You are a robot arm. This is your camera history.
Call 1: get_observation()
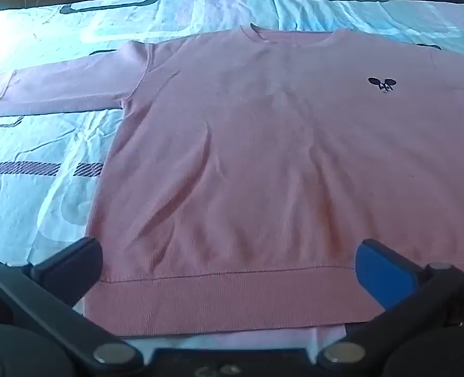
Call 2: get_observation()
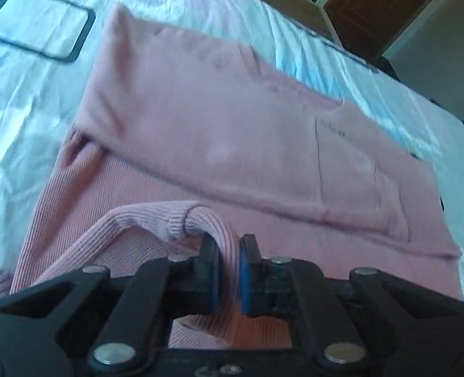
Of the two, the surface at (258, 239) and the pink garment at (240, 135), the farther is the pink garment at (240, 135).
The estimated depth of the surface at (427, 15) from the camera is 306.3 cm.
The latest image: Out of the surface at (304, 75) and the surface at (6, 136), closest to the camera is the surface at (6, 136).
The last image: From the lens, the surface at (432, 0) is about 296.9 cm away.
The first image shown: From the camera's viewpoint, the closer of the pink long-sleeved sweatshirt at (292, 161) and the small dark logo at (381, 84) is the pink long-sleeved sweatshirt.
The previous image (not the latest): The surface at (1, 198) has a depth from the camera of 42.0 cm.
